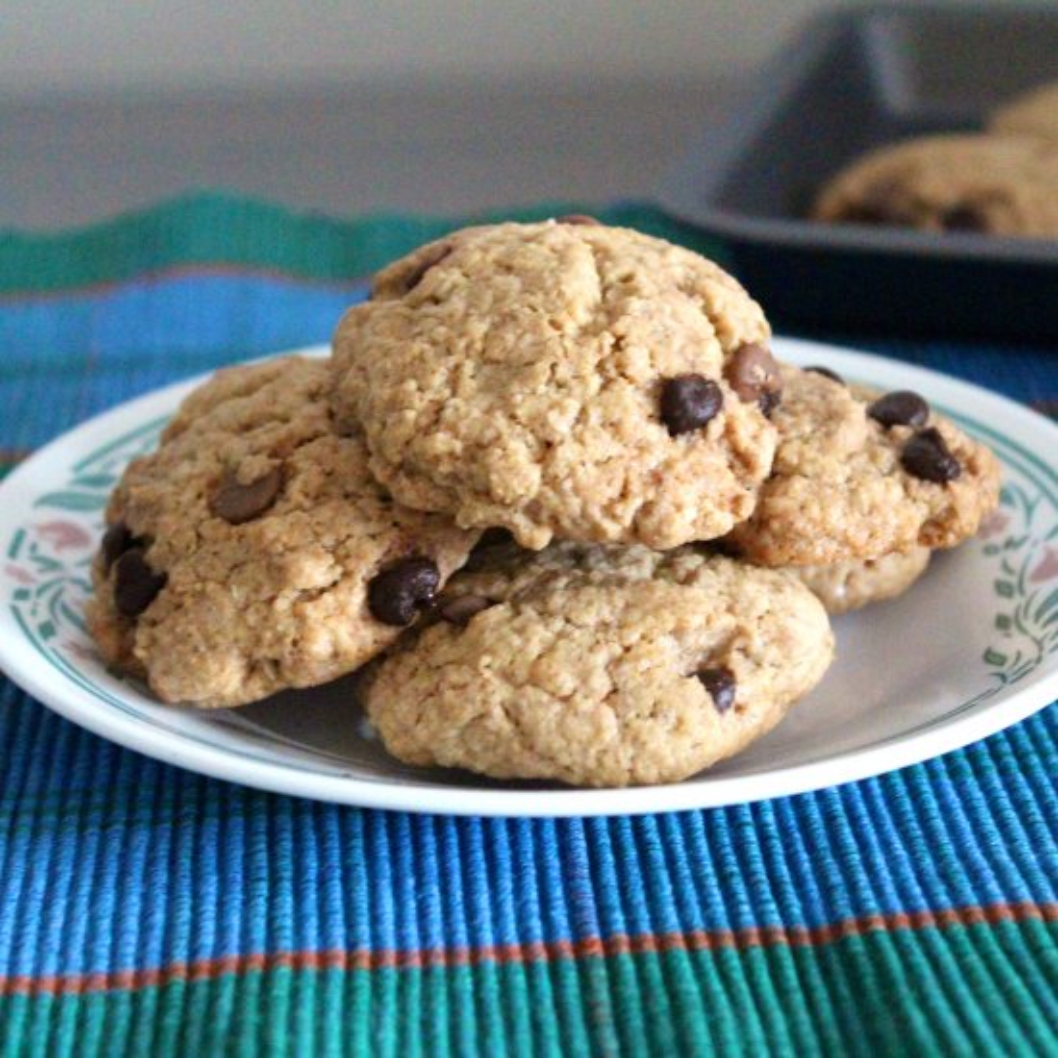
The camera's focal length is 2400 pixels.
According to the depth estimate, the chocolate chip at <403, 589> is thirty-four centimetres from the camera.
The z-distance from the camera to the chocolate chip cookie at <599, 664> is thirty-four centimetres.
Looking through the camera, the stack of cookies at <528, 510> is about thirty-four centimetres away.
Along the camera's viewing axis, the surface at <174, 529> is thirty-six centimetres out.
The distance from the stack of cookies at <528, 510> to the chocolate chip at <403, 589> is two centimetres.
